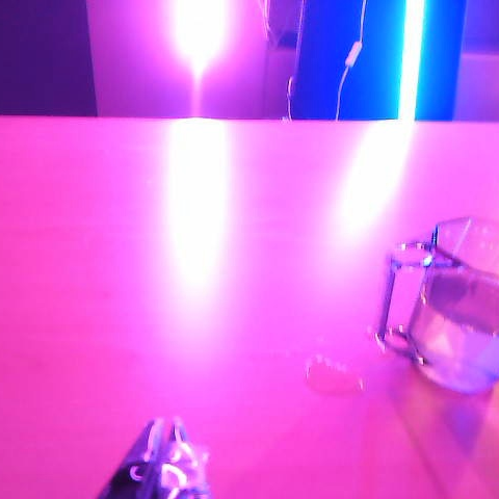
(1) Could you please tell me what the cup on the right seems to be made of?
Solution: Clear glass or plastic
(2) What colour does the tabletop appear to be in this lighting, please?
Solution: Bright pink
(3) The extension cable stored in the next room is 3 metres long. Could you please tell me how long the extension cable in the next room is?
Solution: 3 metres
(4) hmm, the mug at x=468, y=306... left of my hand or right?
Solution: right
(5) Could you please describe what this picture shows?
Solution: A clear cup with a handle stands on a table bathed in pink light, with bright glowing lights behind it and part of a gripper at the bottom edge.
